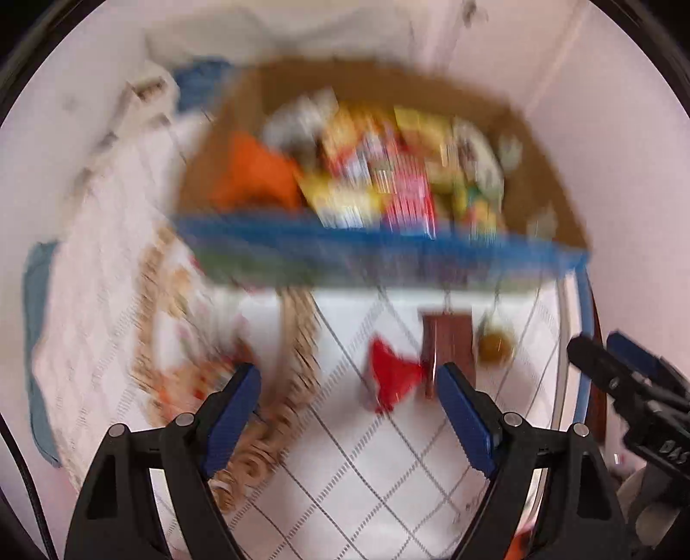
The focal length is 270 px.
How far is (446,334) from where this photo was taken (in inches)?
9.22

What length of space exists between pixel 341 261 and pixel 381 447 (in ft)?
0.57

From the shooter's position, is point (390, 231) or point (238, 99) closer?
point (390, 231)

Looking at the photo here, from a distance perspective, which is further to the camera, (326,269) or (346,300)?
(346,300)

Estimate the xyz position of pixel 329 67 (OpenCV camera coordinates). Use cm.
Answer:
(-2.0, -25.7, 22.1)

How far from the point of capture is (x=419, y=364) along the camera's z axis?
23.3cm

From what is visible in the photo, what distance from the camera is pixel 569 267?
0.559 ft

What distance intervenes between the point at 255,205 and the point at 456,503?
359 mm

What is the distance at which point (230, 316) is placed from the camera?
23.9cm

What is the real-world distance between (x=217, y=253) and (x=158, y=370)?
0.546 feet

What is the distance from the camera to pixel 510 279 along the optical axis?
0.685 ft

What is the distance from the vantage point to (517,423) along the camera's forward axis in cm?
6.6

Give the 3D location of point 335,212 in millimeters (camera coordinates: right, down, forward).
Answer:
(-9, -61, 195)

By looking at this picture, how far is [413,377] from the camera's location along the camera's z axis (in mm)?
222

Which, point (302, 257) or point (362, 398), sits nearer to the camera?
point (302, 257)

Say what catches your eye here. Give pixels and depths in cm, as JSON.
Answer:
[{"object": "brown packet", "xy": [449, 340], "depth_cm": 23.3}, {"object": "red packet", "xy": [395, 379], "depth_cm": 21.7}, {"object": "woven mat", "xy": [285, 409], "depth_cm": 21.7}]

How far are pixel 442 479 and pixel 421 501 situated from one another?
0.03 metres

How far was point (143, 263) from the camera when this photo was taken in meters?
0.24
